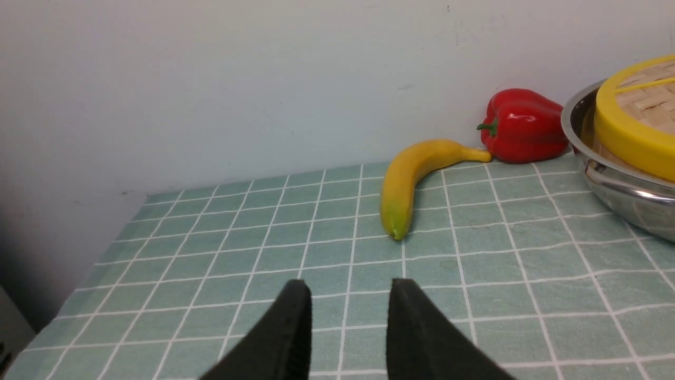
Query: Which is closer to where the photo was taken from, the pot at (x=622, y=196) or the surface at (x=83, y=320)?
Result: pot at (x=622, y=196)
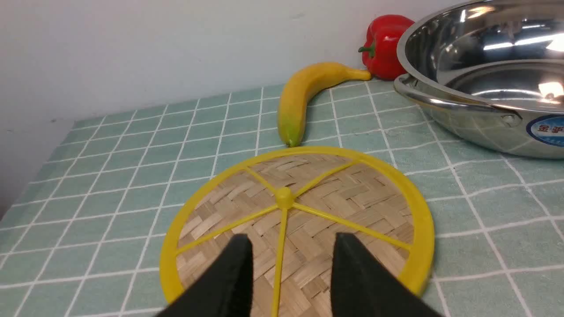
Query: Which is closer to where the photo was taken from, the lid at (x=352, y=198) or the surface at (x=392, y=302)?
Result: surface at (x=392, y=302)
